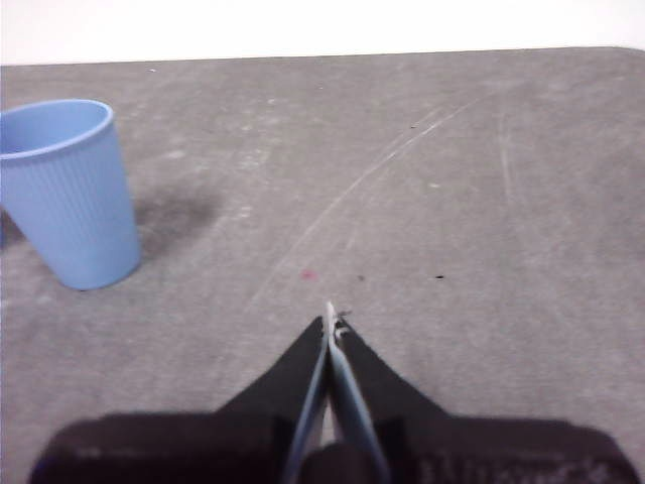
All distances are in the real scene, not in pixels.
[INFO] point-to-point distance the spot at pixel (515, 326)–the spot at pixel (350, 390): 20 cm
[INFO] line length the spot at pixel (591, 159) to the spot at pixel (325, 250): 26 cm
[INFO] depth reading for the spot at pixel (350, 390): 9 cm
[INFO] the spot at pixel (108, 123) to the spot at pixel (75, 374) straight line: 14 cm
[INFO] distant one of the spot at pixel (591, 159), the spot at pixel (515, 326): the spot at pixel (591, 159)
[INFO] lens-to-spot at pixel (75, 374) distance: 26 cm
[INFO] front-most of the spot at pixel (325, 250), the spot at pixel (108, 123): the spot at pixel (108, 123)
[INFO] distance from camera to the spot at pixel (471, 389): 23 cm
